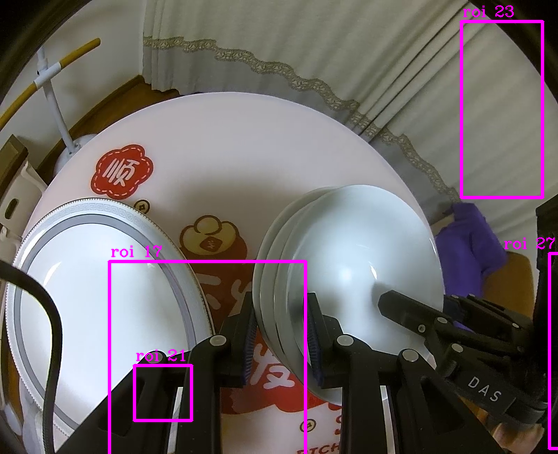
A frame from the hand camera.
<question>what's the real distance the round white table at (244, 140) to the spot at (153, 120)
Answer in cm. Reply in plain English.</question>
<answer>The round white table at (244, 140) and the spot at (153, 120) sit about 13.3cm from each other.</answer>
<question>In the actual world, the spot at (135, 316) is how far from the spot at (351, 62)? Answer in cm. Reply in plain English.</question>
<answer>A string stretched from the spot at (135, 316) to the spot at (351, 62) would measure 103.5cm.</answer>
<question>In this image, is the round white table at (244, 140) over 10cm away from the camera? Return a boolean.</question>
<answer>True</answer>
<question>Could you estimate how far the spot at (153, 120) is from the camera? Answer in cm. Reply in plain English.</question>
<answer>The depth of the spot at (153, 120) is 22.1cm.</answer>
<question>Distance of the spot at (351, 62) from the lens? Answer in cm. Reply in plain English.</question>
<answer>From where the picture was taken, the spot at (351, 62) is about 64.1cm away.</answer>
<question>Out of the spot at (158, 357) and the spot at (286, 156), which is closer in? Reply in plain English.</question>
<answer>Depth-wise, of the spot at (158, 357) and the spot at (286, 156), the nearer is the spot at (158, 357).</answer>
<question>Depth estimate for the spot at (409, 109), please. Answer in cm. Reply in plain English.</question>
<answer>The estimated depth of the spot at (409, 109) from the camera is 69.2cm.</answer>
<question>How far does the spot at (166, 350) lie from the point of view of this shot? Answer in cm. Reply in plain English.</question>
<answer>The spot at (166, 350) lies at roughly 14.7cm from the camera.</answer>
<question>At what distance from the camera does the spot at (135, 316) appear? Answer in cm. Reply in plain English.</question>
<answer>The z-distance from the camera to the spot at (135, 316) is 14.9cm.</answer>
